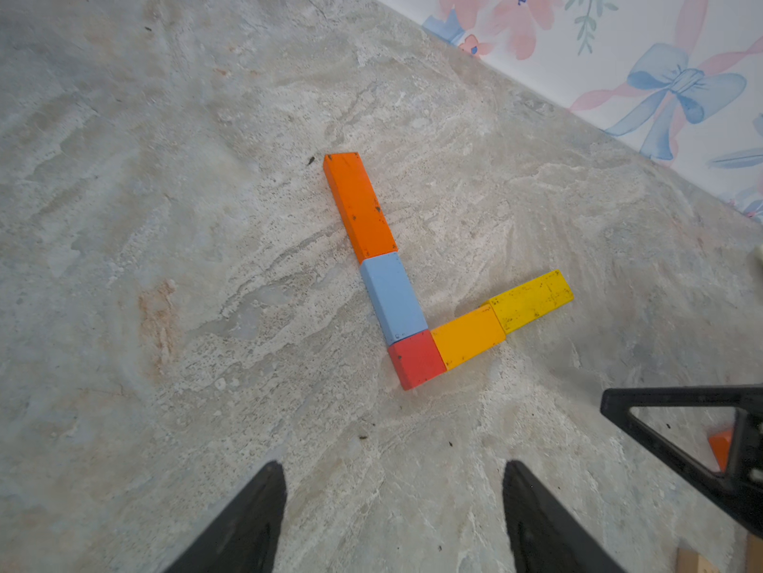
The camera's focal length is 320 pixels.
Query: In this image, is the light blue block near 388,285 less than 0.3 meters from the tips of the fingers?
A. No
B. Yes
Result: B
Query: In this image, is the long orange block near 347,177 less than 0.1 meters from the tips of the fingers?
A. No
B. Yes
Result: A
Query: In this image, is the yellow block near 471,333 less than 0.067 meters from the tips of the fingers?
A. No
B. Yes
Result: A
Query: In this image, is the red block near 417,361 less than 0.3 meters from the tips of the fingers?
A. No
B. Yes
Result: B
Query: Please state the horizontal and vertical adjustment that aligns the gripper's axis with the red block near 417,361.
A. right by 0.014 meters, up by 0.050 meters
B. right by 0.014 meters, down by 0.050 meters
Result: B
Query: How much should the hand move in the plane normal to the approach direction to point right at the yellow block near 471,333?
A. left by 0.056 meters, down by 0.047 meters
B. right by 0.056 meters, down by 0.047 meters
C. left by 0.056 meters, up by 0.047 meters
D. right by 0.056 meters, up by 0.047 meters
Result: B
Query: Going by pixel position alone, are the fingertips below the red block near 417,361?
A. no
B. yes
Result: B
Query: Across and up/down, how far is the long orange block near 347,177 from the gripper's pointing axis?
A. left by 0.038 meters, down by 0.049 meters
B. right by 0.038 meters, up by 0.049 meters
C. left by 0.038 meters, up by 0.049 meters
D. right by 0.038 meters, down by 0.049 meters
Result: C
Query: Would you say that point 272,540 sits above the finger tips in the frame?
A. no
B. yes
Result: A
